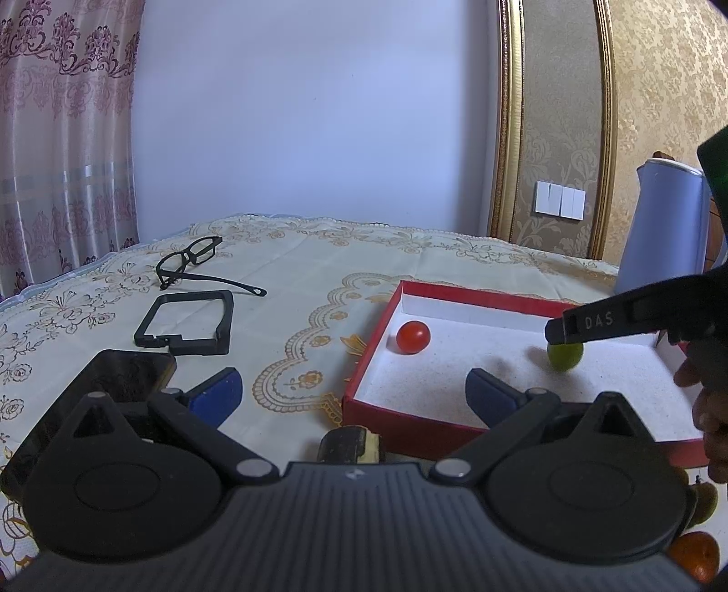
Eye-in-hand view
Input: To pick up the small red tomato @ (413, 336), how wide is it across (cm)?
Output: Probably around 2.8 centimeters.
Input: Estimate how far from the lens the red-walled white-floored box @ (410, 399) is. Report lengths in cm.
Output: Estimated at 21.9 centimeters.
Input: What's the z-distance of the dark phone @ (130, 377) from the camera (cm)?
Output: The camera is 20.2 centimeters from the dark phone @ (130, 377).
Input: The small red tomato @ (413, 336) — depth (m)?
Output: Its depth is about 0.265 meters.
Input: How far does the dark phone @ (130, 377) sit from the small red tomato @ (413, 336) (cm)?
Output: Around 22.1 centimeters, point to point.
